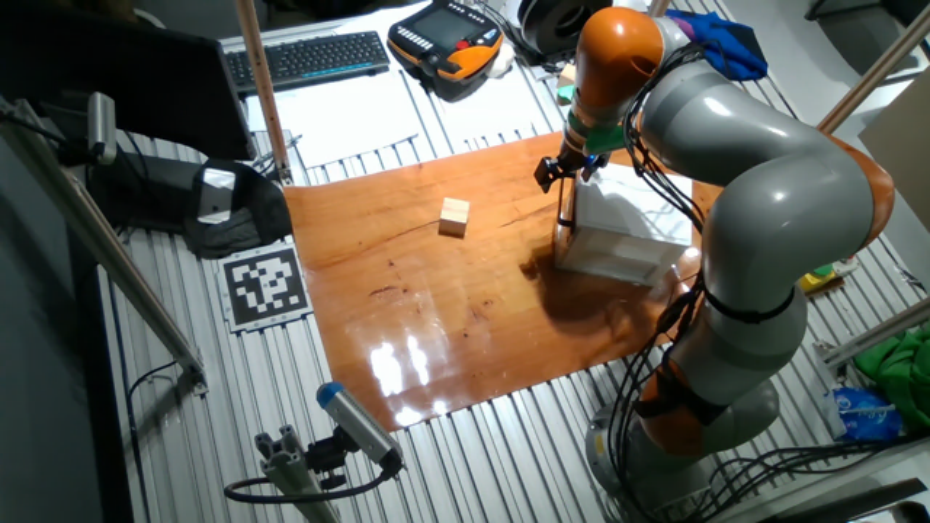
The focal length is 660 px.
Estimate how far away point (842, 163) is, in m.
0.726
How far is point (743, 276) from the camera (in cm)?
74.1
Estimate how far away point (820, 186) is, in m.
0.709
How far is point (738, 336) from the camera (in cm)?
83.8
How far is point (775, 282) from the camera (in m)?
0.741
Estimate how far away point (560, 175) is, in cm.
126.9
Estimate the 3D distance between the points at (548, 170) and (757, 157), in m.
0.478
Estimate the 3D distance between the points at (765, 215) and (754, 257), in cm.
4.7
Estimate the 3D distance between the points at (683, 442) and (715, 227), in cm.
36.8
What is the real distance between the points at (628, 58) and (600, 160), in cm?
37.1
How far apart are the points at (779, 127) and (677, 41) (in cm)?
27.1
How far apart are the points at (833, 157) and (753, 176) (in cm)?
9.0
